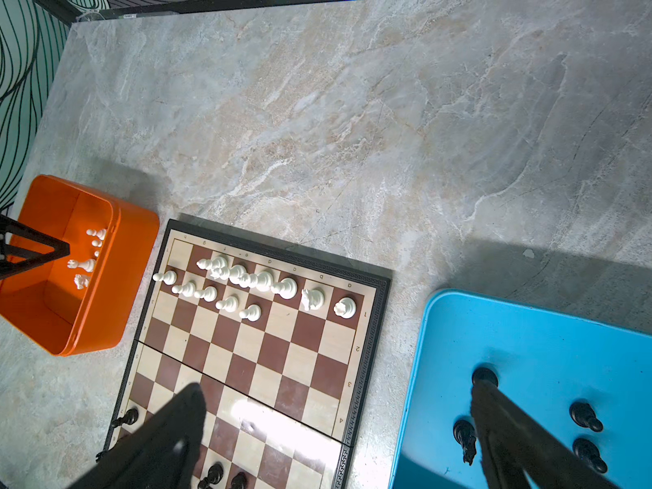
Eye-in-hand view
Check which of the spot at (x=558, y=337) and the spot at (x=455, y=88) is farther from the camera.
The spot at (x=455, y=88)
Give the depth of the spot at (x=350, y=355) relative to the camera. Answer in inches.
10.3 inches
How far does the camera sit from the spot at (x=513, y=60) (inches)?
10.3 inches
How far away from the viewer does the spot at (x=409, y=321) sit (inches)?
10.3 inches
